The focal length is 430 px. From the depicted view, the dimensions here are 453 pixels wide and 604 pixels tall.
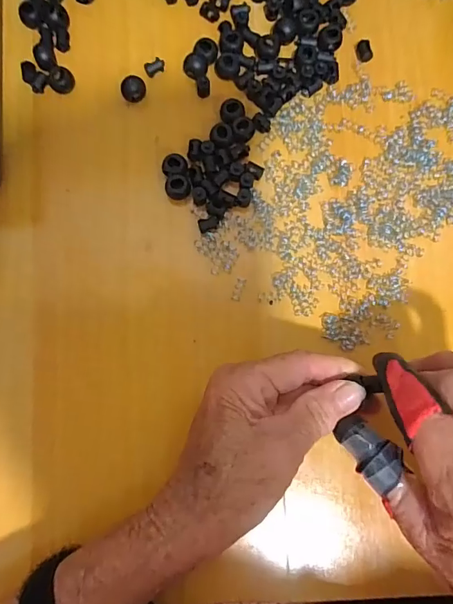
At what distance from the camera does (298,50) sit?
0.316 meters

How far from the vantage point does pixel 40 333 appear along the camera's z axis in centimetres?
29.1

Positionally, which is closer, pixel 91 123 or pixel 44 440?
pixel 44 440

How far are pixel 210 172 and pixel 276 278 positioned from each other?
0.089m

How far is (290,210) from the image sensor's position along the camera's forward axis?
0.304m

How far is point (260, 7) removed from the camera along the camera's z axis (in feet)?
1.079

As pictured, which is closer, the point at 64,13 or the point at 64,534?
the point at 64,534

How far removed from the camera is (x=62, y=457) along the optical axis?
279 millimetres

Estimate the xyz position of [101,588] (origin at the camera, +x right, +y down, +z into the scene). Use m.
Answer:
(-0.059, 0.135, 0.202)

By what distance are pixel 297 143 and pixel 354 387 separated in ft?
0.599

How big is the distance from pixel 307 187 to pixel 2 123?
22.8cm

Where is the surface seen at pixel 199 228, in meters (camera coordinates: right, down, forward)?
(-0.019, -0.051, 0.297)

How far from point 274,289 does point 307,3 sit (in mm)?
218

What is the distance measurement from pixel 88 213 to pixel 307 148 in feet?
0.542

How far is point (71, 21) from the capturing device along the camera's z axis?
0.329 meters

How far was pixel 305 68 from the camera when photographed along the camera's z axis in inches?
12.20

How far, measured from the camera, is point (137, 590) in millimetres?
202

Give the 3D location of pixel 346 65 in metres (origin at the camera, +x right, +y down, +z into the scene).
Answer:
(0.089, -0.176, 0.319)

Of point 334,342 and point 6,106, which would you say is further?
point 6,106

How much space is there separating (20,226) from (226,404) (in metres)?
0.201

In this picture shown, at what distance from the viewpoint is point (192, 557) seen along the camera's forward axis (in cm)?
20.1
